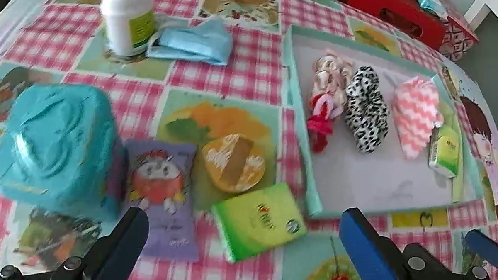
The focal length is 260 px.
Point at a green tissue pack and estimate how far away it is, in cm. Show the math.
Pixel: (259, 222)
Opposite edges: (249, 192), (269, 249)
Apparent span = √((269 - 249)² + (249 - 192)²) = 60 px
Real span ≈ 4.6 cm
Depth = focal length · real span / apparent span = 260 · 4.6 / 60 = 19.9 cm
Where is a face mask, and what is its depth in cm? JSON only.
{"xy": [194, 42], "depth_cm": 25.5}
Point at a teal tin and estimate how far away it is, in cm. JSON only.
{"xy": [55, 146], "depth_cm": 11.2}
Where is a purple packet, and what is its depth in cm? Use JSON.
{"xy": [163, 188], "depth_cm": 18.8}
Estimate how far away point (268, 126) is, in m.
0.249
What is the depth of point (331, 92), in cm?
25.0
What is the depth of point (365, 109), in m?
0.244
